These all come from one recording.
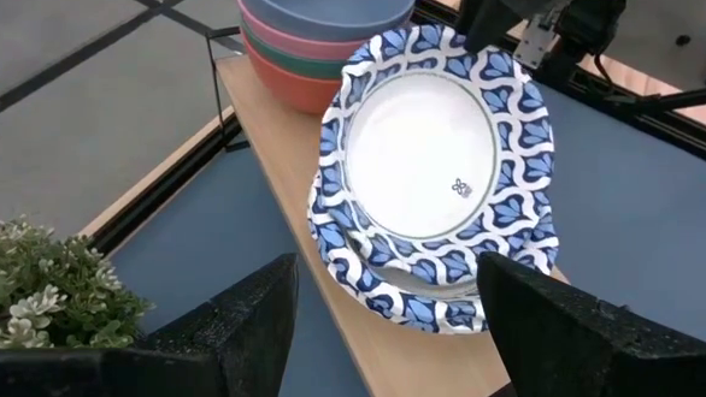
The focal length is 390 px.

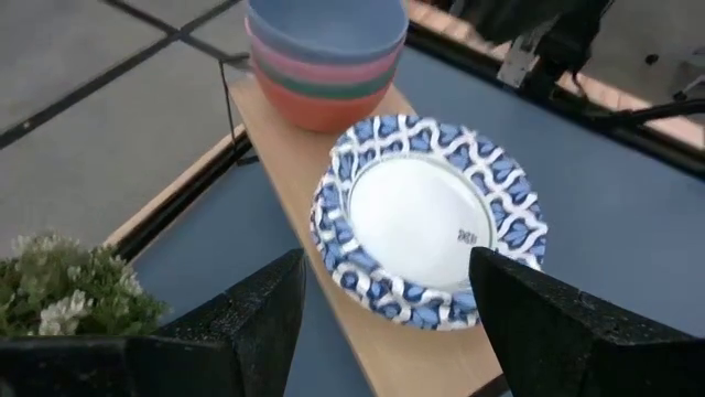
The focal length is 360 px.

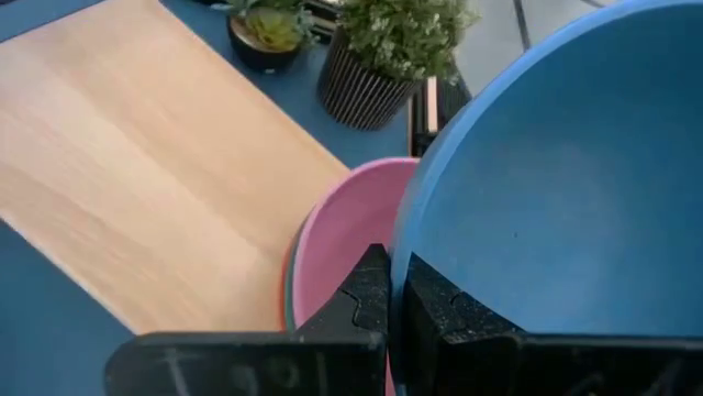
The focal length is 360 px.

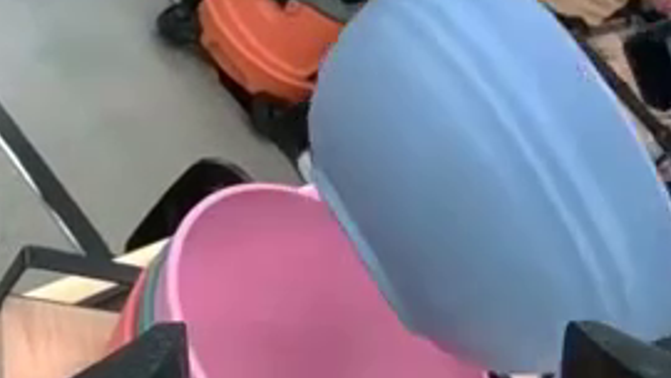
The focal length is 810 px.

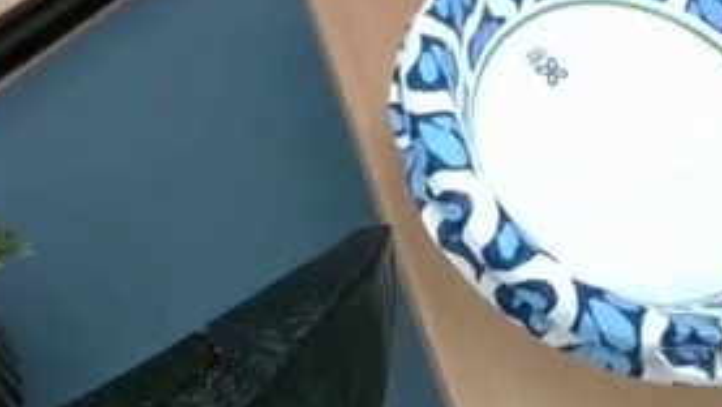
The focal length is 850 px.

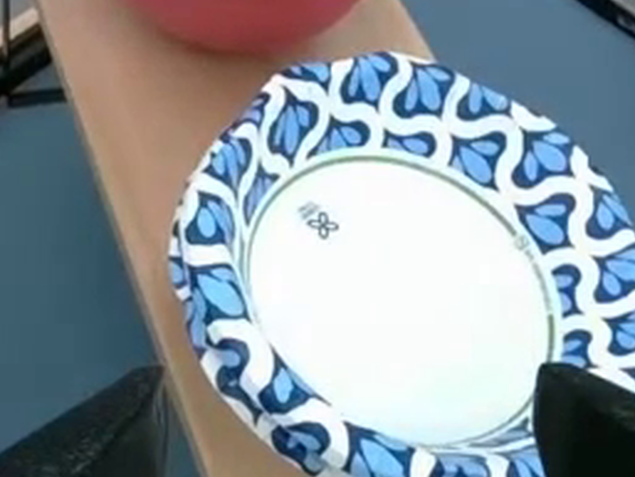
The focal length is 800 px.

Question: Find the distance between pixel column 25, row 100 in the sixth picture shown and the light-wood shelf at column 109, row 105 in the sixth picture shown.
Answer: 18.8cm

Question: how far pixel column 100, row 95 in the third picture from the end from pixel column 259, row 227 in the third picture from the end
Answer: 174.6cm

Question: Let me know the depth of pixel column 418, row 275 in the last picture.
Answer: 32.2cm

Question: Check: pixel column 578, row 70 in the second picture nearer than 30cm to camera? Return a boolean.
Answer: False

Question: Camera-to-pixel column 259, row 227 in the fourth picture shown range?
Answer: 30.3cm

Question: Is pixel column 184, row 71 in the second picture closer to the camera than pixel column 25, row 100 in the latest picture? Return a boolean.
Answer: False

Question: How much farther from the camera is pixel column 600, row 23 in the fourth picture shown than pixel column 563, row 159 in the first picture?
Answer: 149.7cm

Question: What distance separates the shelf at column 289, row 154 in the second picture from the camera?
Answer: 36.3cm

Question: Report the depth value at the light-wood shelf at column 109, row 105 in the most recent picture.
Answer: 35.0cm

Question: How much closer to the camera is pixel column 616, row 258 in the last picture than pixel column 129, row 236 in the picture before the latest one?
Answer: 12.7cm

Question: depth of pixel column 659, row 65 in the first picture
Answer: 227.7cm

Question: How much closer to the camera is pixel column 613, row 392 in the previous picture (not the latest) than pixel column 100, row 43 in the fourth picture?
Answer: 179.5cm

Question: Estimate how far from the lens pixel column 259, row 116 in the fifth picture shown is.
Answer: 48.0cm

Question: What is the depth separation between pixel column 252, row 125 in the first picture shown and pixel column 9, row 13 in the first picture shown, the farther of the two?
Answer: 131.8cm

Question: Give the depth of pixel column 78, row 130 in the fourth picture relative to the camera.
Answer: 181.5cm

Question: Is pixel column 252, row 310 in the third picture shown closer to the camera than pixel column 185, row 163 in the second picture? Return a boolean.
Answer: True

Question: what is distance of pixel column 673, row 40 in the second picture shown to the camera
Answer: 267.4cm

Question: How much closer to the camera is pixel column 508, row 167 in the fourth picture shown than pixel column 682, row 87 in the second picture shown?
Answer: 211.6cm

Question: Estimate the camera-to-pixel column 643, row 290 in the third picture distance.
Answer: 14.8cm

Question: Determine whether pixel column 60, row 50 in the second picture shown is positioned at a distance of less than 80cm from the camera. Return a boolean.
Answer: False

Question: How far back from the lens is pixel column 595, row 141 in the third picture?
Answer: 12.9cm

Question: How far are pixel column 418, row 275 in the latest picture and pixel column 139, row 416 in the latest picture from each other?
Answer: 24.3cm

